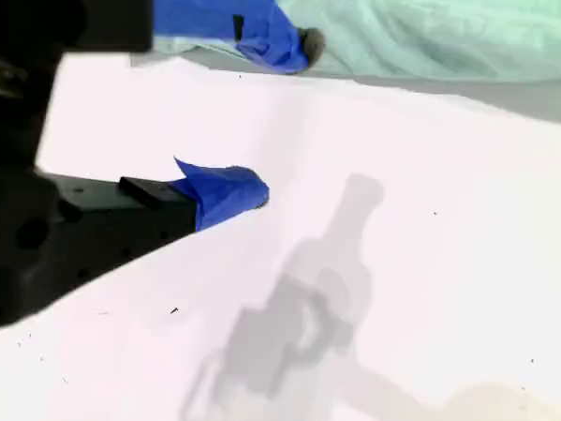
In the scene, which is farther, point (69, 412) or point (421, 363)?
point (69, 412)

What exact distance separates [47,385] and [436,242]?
0.232 meters

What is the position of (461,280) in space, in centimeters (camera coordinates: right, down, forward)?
(5.4, 2.3, 12.0)

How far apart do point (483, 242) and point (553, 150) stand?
33 mm

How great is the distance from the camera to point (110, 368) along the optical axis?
0.692 ft

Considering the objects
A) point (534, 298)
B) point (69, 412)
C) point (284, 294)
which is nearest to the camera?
point (534, 298)

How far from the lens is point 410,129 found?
0.447 feet

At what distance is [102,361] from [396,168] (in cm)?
18.2

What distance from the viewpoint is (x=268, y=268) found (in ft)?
0.534

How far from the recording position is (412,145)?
0.443 ft

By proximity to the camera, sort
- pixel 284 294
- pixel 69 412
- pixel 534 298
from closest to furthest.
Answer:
1. pixel 534 298
2. pixel 284 294
3. pixel 69 412

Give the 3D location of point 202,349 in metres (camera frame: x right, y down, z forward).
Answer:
(-0.033, 0.065, 0.177)

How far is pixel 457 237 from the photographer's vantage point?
122 mm

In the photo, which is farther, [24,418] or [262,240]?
[24,418]

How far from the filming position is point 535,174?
112 millimetres

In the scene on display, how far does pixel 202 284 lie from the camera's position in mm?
183

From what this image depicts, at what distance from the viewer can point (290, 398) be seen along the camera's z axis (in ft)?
0.484

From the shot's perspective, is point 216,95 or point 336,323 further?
point 216,95

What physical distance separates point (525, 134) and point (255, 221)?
10.3cm

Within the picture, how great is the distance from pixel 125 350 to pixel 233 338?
71 millimetres

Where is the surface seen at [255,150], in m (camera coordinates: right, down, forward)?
(-0.011, -0.029, 0.178)

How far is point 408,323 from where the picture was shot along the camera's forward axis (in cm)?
12.7

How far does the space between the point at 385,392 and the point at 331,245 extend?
54 mm
